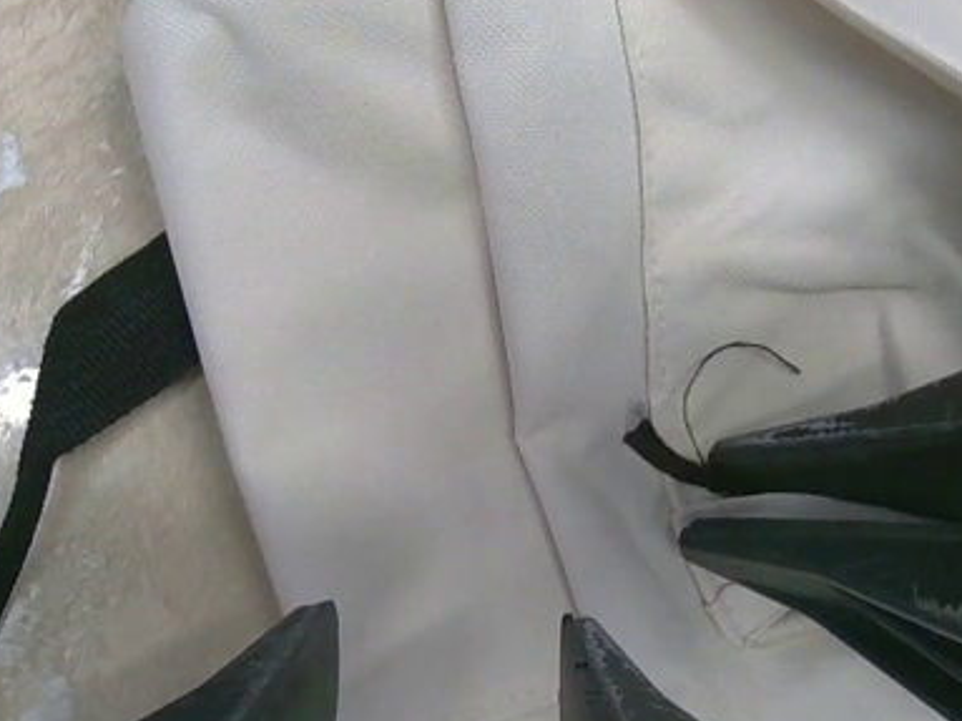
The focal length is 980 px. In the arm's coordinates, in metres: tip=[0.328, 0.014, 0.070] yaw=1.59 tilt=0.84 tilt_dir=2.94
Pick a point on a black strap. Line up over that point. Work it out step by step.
Black strap: at (119, 347)
Where the gripper would land: (404, 596)
Gap right in the picture ≈ -0.052 m
Gap up in the picture ≈ 0.047 m
Picture right, in the arm's axes = (cos(yaw), sin(yaw)) = (cos(1.59), sin(1.59)) = (-0.019, 1.000)
Picture up, in the arm's axes = (-sin(yaw), cos(yaw)) = (-1.000, -0.019)
Move = gap right × picture right + gap up × picture up = -0.052 × (-0.019, 1.000) + 0.047 × (-1.000, -0.019) = (-0.046, -0.053) m
Target = tip + move = (0.328, 0.014) + (-0.046, -0.053) = (0.282, -0.039) m
Length of the move = √((-0.046)² + (-0.053)²) = 0.070 m
Lined up before the move (within 0.02 m)? 0.070 ≥ 0.02, so no
